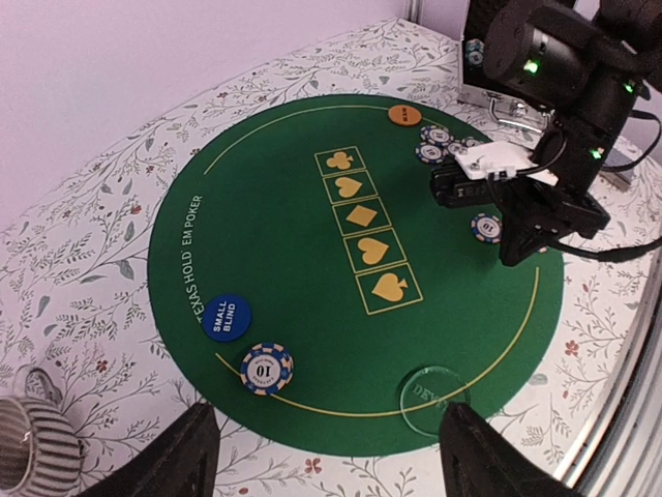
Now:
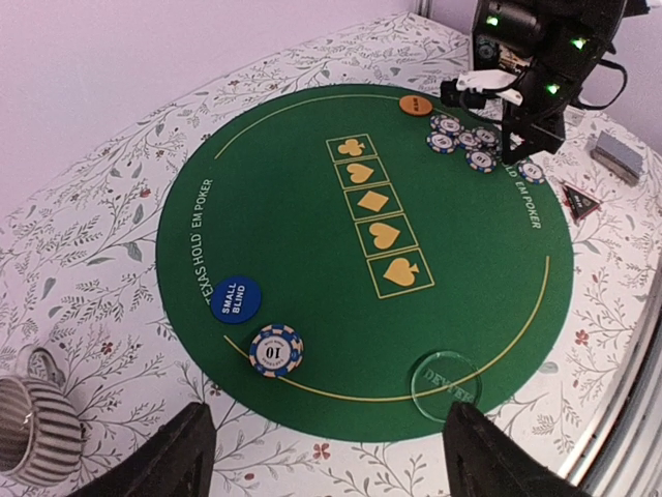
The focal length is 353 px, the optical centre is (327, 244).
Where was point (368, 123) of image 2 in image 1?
[357, 135]
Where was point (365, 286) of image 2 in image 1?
[354, 302]
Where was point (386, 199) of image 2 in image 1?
[374, 213]
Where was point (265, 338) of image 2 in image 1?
[255, 356]
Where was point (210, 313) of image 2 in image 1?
[202, 331]
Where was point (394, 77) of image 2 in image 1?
[383, 86]
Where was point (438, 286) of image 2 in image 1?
[426, 301]
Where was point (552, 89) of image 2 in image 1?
moved
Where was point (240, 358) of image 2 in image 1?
[232, 376]
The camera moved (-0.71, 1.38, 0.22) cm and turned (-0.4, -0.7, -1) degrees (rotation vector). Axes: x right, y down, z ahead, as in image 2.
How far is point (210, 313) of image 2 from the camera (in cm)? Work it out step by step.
Match in image 1: (202, 331)
Lens distortion: too large to triangulate
Depth by eye ≈ 31.2 cm
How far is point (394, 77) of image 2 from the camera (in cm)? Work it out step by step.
Match in image 1: (383, 86)
Lens distortion: too large to triangulate
Depth by eye ≈ 52.8 cm
